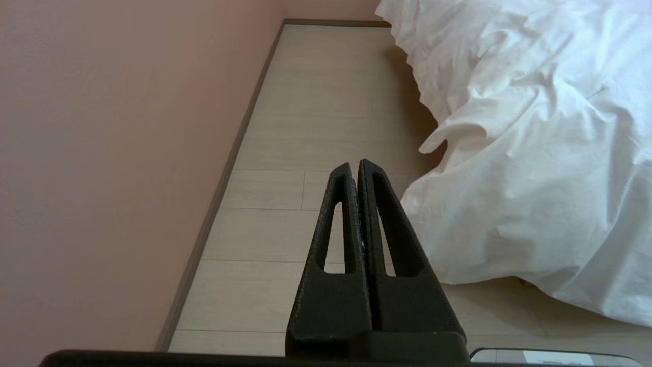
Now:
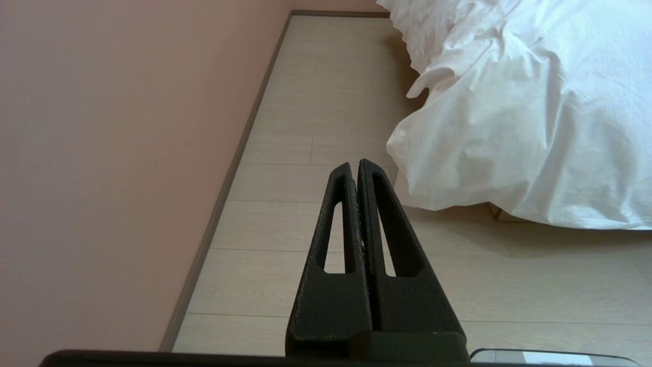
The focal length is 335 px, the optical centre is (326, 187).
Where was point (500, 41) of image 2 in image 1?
[549, 91]
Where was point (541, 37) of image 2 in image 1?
[604, 87]
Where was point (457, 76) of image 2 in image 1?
[491, 137]
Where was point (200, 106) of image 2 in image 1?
[161, 160]
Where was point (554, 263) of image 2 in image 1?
[600, 347]
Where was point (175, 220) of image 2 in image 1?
[121, 319]
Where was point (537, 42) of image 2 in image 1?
[599, 93]
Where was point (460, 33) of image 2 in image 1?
[491, 76]
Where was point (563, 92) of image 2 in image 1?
[636, 160]
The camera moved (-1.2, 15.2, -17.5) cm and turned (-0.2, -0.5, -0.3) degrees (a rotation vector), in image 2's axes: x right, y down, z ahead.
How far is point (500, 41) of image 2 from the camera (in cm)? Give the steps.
Match in image 1: (549, 91)
Lens distortion: small
With the camera's turn undone = (549, 91) rotated by (0.2, 0.5, 0.3) degrees = (554, 90)
Shift in x = 554 − 500 = 54 px
Pixels from centre = 554 − 326 = 228 px
Depth = (focal length × move right − pixels from centre × move ahead) / shift = (335 × (-1.2) − 228 × (-17.5)) / 54 = (-402 − (-3990)) / 54 = 3588 / 54 = 66.4 cm
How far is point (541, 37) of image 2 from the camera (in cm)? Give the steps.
Match in image 1: (604, 87)
Lens distortion: small
With the camera's turn undone = (604, 87) rotated by (0.2, 0.5, 0.3) degrees = (610, 86)
Shift in x = 610 − 541 = 69 px
Pixels from centre = 610 − 326 = 284 px
Depth = (focal length × move right − pixels from centre × move ahead) / shift = (335 × (-1.2) − 284 × (-17.5)) / 69 = (-402 − (-4970)) / 69 = 4568 / 69 = 66.2 cm
